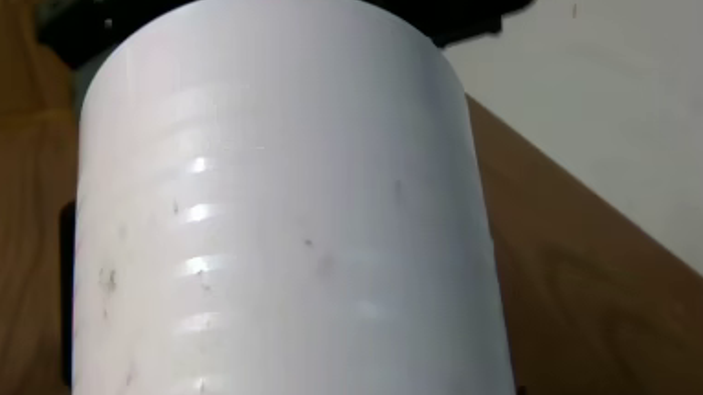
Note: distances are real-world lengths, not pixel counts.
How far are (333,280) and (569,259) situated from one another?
1.785 ft

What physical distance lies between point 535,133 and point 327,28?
699 millimetres

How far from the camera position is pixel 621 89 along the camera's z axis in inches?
23.88

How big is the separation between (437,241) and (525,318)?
45.5 cm

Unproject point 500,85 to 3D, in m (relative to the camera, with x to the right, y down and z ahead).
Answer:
(0.187, -0.142, 0.804)

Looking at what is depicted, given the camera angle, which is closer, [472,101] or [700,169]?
[700,169]

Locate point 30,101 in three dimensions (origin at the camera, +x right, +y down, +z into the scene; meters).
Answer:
(-0.464, -0.139, 0.824)

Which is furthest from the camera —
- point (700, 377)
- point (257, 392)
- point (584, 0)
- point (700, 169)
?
point (584, 0)

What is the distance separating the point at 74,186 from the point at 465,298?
70.3cm

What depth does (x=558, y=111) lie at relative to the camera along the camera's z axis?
0.701 meters

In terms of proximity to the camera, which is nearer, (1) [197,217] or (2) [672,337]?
(1) [197,217]

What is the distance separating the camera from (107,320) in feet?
0.259

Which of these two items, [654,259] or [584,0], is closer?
[654,259]

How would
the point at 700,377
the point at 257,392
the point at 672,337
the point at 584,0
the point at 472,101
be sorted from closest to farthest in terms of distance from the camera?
the point at 257,392, the point at 700,377, the point at 672,337, the point at 584,0, the point at 472,101

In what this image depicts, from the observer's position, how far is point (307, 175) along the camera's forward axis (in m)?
0.081

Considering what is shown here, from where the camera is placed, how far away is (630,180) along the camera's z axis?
0.617 m

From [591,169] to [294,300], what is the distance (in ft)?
2.141

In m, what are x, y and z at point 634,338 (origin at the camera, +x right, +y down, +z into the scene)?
(0.222, 0.113, 0.491)

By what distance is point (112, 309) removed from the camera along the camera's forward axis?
0.258 ft

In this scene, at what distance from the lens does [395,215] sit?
0.272 feet

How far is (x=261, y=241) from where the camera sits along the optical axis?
76mm

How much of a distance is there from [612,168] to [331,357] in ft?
2.061

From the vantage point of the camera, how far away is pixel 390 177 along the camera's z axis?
85 millimetres
